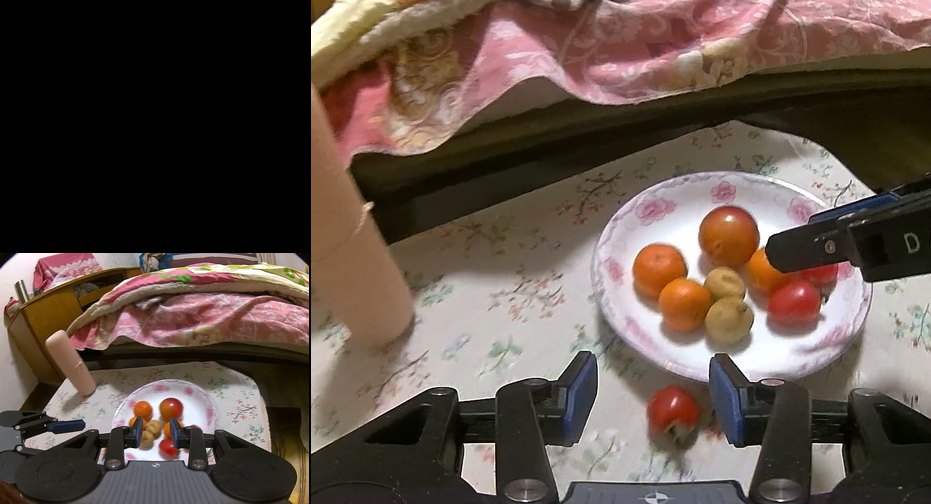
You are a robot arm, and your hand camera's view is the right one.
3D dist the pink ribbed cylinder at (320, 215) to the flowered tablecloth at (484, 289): 138 millimetres
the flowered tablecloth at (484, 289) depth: 307 millimetres
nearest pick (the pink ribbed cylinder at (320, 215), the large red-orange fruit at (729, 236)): the pink ribbed cylinder
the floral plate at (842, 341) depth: 213 millimetres
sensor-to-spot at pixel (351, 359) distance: 265 millimetres
